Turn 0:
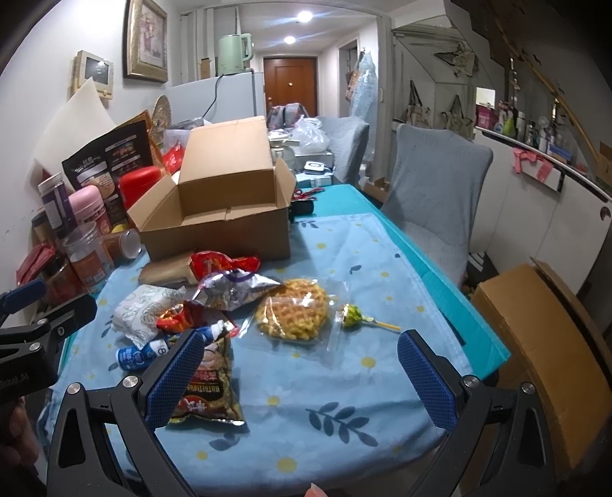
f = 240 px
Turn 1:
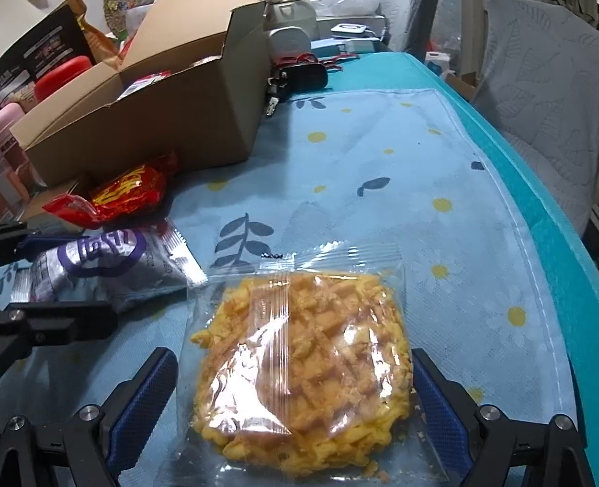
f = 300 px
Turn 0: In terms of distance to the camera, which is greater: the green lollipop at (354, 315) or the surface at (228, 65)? the surface at (228, 65)
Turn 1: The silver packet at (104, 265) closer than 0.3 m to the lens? yes
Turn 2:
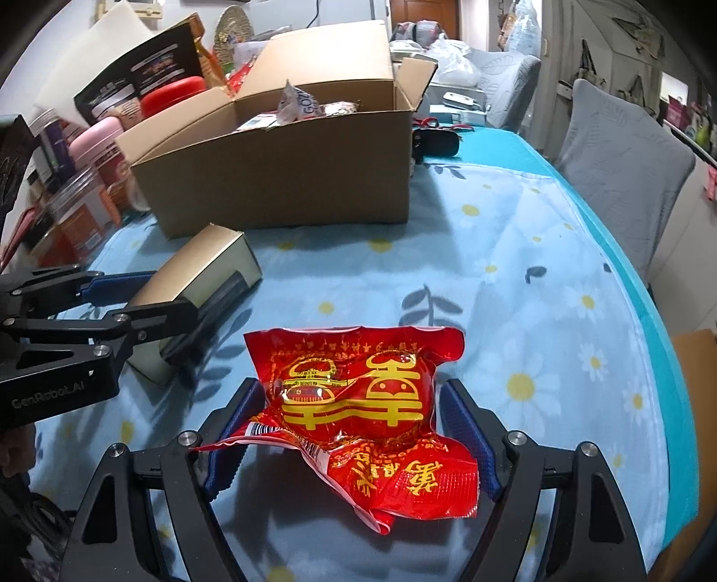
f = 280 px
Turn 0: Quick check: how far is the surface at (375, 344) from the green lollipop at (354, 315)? ~0.041 m
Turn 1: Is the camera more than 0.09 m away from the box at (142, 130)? yes
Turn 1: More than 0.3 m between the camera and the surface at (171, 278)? no
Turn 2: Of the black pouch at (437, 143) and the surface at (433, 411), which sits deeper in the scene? the black pouch at (437, 143)
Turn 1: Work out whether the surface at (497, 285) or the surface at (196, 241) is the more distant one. the surface at (196, 241)
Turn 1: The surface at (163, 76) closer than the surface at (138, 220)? no
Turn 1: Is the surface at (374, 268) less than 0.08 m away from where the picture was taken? no
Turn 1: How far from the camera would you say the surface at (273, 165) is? ~0.219 m
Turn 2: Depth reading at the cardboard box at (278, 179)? ~0.172 m
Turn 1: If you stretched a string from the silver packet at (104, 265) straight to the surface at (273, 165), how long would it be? ~0.140 m
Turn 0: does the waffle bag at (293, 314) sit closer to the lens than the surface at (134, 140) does yes
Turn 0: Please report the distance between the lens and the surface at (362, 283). ~0.328 m
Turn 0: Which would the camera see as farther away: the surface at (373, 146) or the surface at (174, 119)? the surface at (373, 146)
